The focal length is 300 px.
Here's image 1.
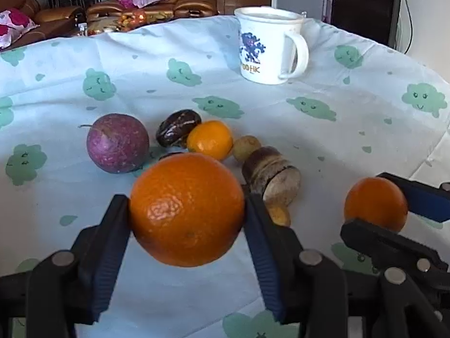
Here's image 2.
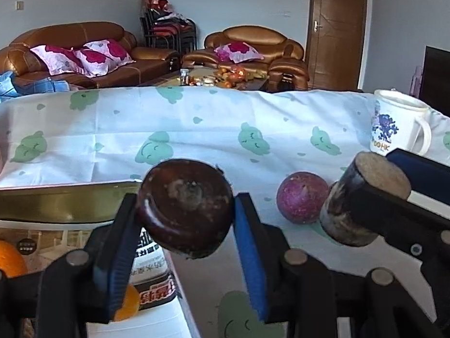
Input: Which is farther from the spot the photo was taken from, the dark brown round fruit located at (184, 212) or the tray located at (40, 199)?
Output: The tray
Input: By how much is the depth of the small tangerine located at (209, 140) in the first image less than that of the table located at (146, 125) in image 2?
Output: 0.177 m
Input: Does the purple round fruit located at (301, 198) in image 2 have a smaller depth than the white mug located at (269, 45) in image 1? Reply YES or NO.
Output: YES
